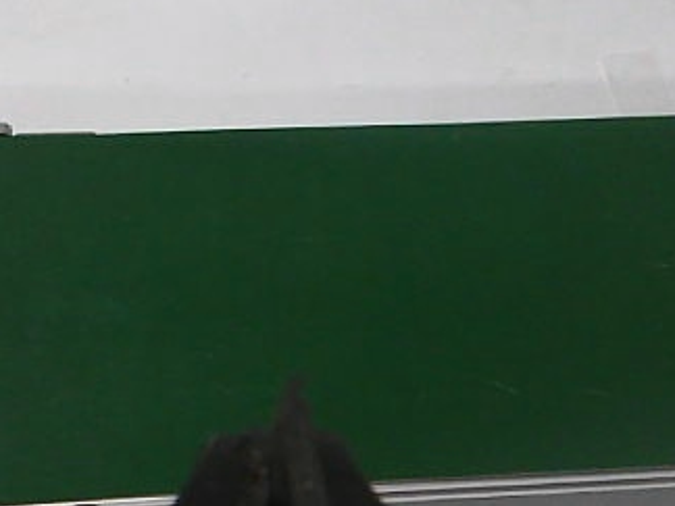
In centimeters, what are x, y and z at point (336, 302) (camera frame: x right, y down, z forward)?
(0.0, 1.8, 37.7)

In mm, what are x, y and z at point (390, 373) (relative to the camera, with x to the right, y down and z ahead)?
(19, 43, 365)

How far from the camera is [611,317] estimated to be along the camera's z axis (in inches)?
15.26

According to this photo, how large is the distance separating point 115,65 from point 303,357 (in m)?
0.21

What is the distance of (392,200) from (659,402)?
0.399 ft

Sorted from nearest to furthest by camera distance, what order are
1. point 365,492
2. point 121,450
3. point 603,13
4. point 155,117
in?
point 365,492, point 121,450, point 155,117, point 603,13

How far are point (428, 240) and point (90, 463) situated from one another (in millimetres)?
151

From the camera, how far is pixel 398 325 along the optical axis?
37.5cm

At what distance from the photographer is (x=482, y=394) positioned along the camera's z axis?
36.5 centimetres

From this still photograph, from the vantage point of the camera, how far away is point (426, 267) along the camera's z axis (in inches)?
15.33

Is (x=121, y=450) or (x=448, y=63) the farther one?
(x=448, y=63)

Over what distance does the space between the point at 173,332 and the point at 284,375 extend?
43mm

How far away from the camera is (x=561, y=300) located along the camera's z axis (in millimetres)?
389

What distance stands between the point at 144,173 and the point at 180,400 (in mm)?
96

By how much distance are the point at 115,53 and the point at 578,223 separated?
0.803 ft

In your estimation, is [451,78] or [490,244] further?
[451,78]

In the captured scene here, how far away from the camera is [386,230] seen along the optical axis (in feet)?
1.30

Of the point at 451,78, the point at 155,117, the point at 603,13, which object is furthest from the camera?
the point at 603,13

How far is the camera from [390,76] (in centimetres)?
52.2

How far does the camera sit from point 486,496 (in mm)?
357

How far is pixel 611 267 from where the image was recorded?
0.40m

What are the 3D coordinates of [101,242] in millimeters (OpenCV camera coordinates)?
(-89, -4, 378)
